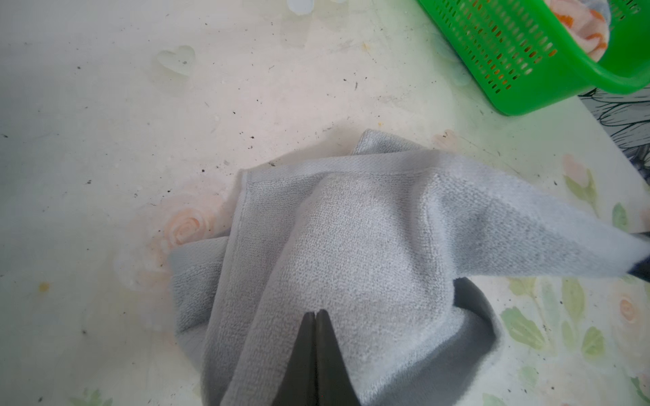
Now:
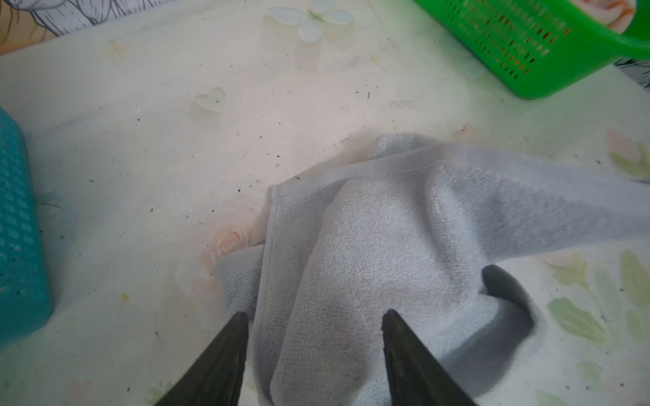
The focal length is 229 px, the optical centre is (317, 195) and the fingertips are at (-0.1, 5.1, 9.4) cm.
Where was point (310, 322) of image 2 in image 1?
[273, 338]
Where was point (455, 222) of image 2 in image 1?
[439, 235]
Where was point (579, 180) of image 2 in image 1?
[561, 213]
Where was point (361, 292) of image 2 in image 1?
[333, 305]
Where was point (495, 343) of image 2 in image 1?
[458, 355]
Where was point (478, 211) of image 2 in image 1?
[459, 226]
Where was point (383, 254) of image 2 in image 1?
[360, 262]
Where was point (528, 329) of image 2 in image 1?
[490, 343]
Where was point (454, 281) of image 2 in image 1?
[430, 295]
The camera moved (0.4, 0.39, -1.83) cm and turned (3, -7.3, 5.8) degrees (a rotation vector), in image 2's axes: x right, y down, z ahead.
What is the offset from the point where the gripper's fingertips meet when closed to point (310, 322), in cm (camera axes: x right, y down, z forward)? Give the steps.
Match in image 1: (273, 338)
Lens distortion: small
With the camera's turn undone = (273, 338) rotated by (-3, 7.3, -5.8) degrees = (317, 356)
Disparity in y = 356 - 322 = 34 px
Pixels from centre = 356 - 195 = 161 px
Depth = (focal length · move down - pixels from centre · move ahead) / disparity = (229 · 0.39 - 161 · (-1.83)) / 34 = (89.31 - (-294.63)) / 34 = 383.94 / 34 = 11.3 cm
Right of the camera ≈ -0.3 cm
Down from the camera ≈ 5.9 cm
From the fingertips = (right, down, depth) - fingertips = (-0.3, 5.9, 11.3) - (-0.1, 5.1, 9.4) = (-0.2, 0.8, 1.9) cm
Is that point where the fingertips would close? maybe
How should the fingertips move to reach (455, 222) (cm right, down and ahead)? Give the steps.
Match in image 1: (439, 235)
Lens distortion: small
With the camera's turn undone = (439, 235) rotated by (-3, 7.3, -5.8) degrees = (485, 236)
Disparity in x = 485 - 455 = 30 px
Pixels from centre = 485 - 317 = 168 px
Depth = (focal length · move right - pixels from centre · move ahead) / disparity = (229 · 0.4 - 168 · (-1.83)) / 30 = (91.6 - (-307.44)) / 30 = 399.04 / 30 = 13.3 cm
Right of the camera = (x - centre x) · depth / focal length = (455 - 317) · 13.3 / 229 = 8.0 cm
Down from the camera = (y - centre y) · depth / focal length = (222 - 195) · 13.3 / 229 = 1.6 cm
From the fingertips = (right, down, depth) - fingertips = (8.0, 1.6, 13.3) - (-0.1, 5.1, 9.4) = (8.1, -3.5, 3.9) cm
Is that point where the fingertips would close? no
